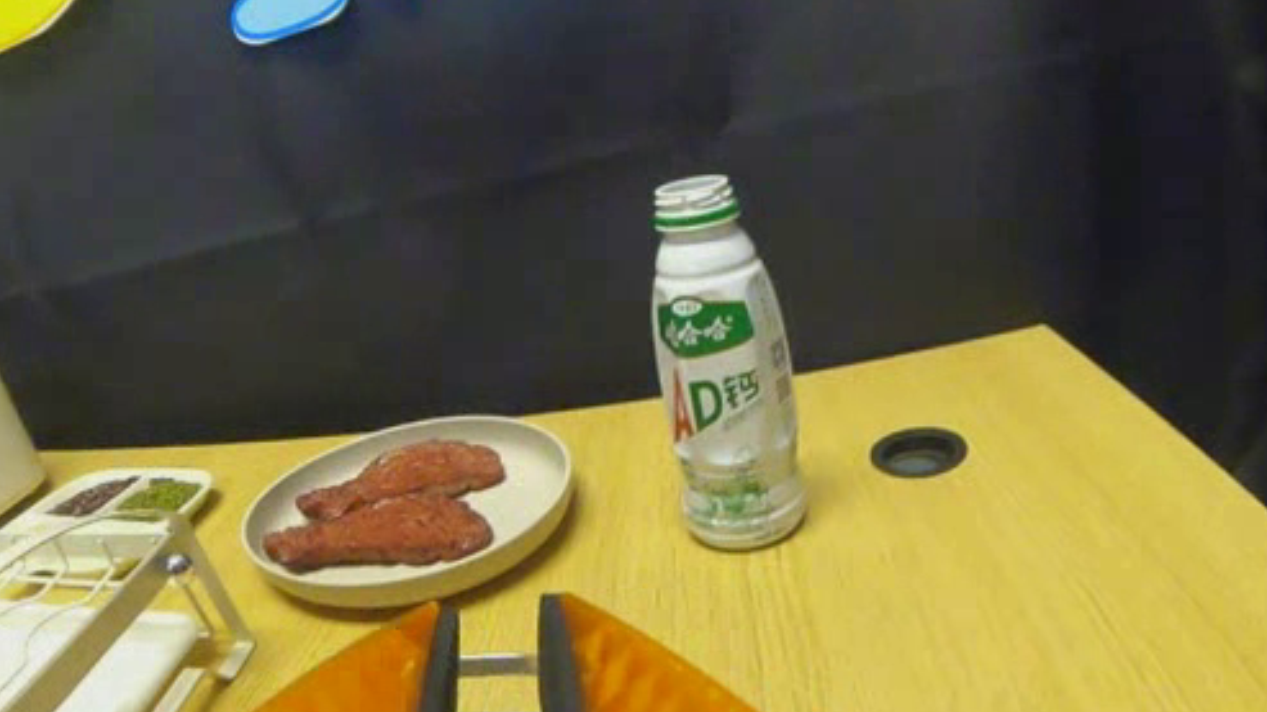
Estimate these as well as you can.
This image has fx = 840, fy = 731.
The true width of the small white bottle seen at <718, 307> is 5.7 centimeters.
Measured from the camera, the small white bottle seen at <718, 307> is 34.3 centimeters away.
